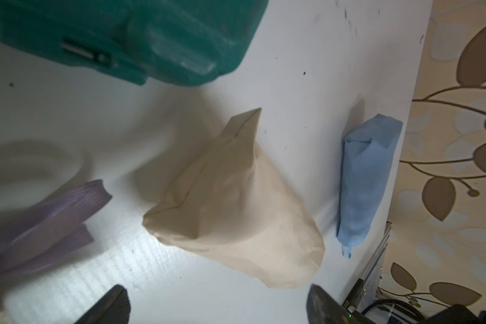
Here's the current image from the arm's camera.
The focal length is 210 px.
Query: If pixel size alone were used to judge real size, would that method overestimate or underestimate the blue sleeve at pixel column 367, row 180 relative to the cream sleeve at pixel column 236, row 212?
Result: underestimate
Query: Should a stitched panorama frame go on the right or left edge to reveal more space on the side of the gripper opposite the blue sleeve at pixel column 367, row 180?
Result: left
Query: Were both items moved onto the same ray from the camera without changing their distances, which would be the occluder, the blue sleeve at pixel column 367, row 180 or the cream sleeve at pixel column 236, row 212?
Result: the cream sleeve
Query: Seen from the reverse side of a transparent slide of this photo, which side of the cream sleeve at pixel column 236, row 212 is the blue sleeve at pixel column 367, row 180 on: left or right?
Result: left
